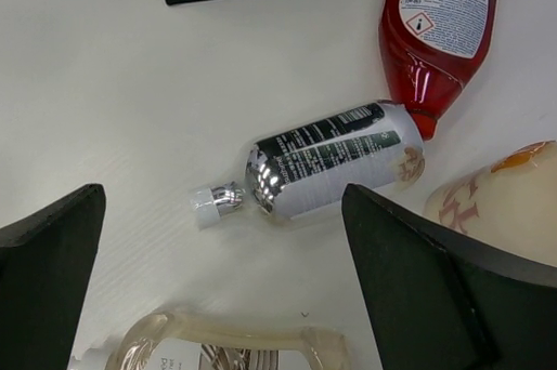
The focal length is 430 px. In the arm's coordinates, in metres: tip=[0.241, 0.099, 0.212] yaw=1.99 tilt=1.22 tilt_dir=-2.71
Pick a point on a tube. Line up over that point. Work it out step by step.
Tube: at (336, 159)
Where the gripper would land: (229, 249)
Offset right in the picture ~ 0.075 m
Offset up in the picture ~ 0.054 m
Picture right, in the arm's axes = (cos(yaw), sin(yaw)) = (cos(1.99), sin(1.99)) = (-0.407, 0.913)
Picture up, in the arm's axes = (-sin(yaw), cos(yaw)) = (-0.913, -0.407)
Move = offset right * picture right + offset up * picture up = 0.075 * (-0.407, 0.913) + 0.054 * (-0.913, -0.407) = (-0.080, 0.046) m
Target = tip + move = (0.241, 0.099) + (-0.080, 0.046) = (0.161, 0.145) m
Distance to move = sqrt((-0.080)**2 + 0.046**2) = 0.092 m
Already lined up (within 0.02 m)? 0.092 >= 0.02, so no
